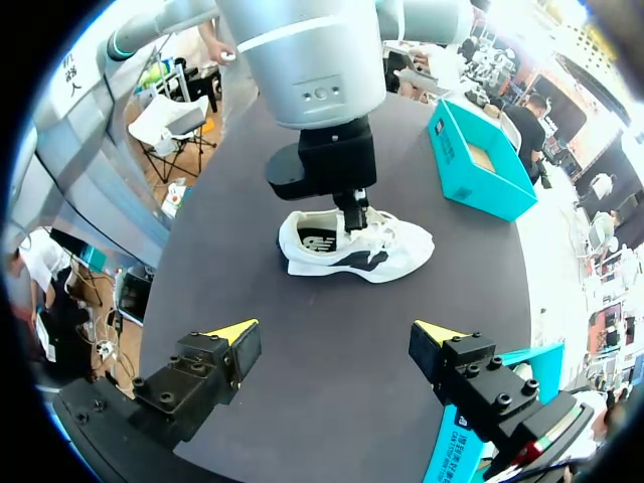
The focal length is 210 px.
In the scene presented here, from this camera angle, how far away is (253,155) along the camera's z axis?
0.483m

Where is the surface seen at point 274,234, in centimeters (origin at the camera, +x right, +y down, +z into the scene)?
(-12.3, -2.5, 40.4)

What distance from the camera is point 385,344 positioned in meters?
0.348

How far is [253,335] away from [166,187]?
182.0cm

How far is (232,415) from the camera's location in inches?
10.03

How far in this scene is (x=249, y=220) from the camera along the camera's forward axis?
0.409 meters

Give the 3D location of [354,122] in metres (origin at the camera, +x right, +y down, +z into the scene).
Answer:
(0.015, -0.103, 0.153)

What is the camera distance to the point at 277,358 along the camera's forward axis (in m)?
0.315

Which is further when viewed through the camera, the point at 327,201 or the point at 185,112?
the point at 185,112

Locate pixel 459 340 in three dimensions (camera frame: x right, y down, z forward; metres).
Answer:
(0.051, 0.039, 0.071)

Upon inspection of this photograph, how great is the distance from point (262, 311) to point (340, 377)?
0.180m

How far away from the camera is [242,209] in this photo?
41.7cm

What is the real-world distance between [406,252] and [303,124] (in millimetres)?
282

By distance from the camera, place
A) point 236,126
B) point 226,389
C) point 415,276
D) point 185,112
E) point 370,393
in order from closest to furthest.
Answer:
point 226,389
point 370,393
point 415,276
point 236,126
point 185,112

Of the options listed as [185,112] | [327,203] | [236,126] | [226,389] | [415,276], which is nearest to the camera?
[226,389]

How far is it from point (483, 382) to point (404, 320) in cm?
34.6

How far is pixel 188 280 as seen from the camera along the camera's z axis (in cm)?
34.1

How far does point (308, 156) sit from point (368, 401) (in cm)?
38.4

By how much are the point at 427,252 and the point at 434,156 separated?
15.36 inches

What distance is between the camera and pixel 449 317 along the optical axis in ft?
1.249

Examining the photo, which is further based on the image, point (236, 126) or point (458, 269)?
point (236, 126)

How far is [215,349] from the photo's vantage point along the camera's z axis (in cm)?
6.5

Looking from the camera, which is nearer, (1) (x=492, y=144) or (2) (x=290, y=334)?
(2) (x=290, y=334)
